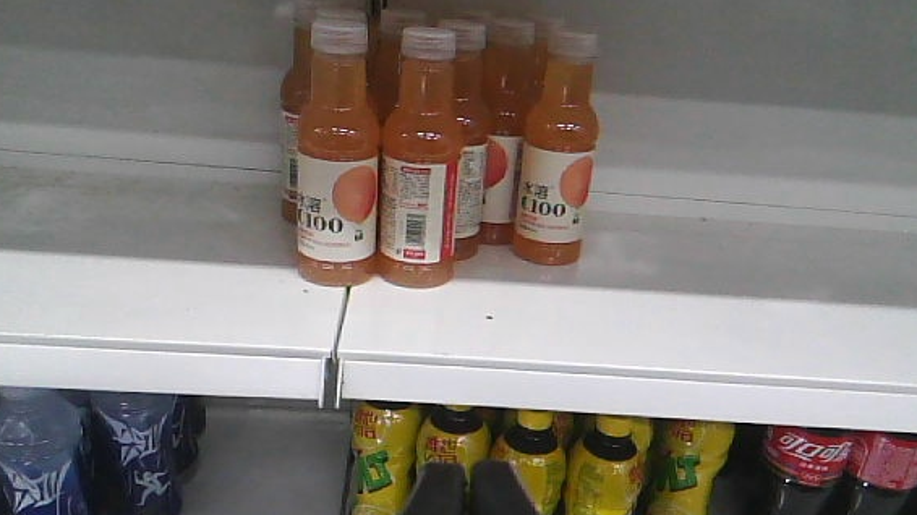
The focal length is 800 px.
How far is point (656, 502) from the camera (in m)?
0.812
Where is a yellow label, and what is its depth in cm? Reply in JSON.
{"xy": [601, 493], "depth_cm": 69.1}
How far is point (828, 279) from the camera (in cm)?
75.4
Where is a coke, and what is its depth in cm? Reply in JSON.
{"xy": [885, 467], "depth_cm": 78.2}
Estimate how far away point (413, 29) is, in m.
0.587
